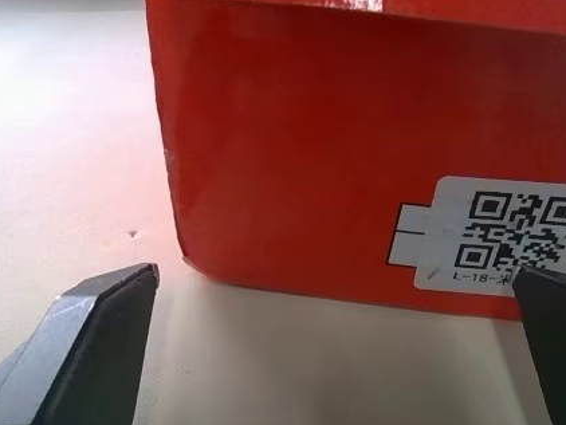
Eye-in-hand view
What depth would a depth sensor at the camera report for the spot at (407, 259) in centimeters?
11.0 centimetres.
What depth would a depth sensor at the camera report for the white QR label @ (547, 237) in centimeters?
9.8 centimetres.
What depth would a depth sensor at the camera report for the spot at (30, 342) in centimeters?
6.9 centimetres.
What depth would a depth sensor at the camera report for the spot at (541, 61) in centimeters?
7.5 centimetres.
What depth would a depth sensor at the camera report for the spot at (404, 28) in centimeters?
7.6 centimetres.
